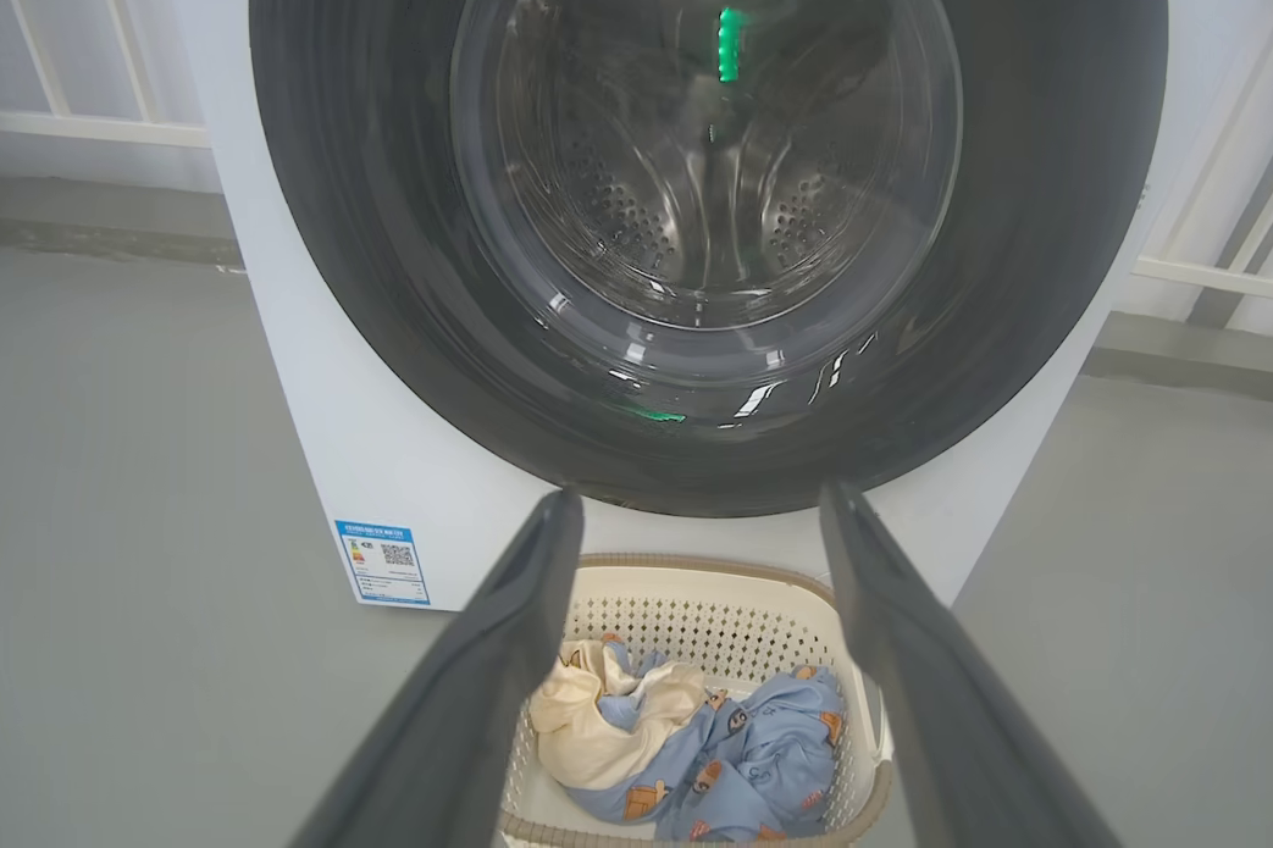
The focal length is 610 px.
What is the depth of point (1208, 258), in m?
1.275
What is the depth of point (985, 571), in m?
0.736
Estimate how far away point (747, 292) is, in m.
0.441
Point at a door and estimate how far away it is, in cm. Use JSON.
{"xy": [1038, 273], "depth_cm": 35.3}
